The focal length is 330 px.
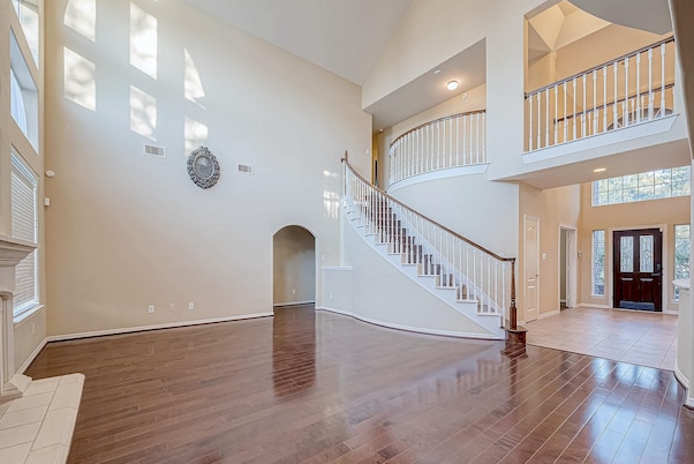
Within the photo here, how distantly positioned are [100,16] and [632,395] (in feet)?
27.7

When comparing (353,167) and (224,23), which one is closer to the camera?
(224,23)

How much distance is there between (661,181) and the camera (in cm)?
758

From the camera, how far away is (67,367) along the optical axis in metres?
3.63

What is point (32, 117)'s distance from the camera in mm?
4298

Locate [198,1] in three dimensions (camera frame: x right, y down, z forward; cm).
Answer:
(-273, -424, 610)

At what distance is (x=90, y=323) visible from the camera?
4928mm

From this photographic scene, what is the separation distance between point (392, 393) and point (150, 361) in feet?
9.47

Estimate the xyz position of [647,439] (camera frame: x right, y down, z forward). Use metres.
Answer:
(2.08, 1.44, 2.27)

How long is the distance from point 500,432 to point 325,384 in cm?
156

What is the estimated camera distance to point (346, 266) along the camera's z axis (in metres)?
7.61

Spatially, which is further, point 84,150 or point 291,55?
point 291,55

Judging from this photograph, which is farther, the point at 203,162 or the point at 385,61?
the point at 385,61

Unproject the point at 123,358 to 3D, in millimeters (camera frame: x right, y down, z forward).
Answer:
(-2738, 1551, 3973)

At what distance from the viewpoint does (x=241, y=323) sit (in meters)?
5.95

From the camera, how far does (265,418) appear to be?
98.9 inches

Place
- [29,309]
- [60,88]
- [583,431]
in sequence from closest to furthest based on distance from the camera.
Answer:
[583,431] < [29,309] < [60,88]

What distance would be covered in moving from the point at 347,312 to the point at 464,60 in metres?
5.59

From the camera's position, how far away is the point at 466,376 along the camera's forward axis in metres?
3.42

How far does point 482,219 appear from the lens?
6.10 meters

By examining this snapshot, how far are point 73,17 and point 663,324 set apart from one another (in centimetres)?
1113

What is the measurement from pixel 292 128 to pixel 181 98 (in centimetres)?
225

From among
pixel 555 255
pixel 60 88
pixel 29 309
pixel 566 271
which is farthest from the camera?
pixel 566 271
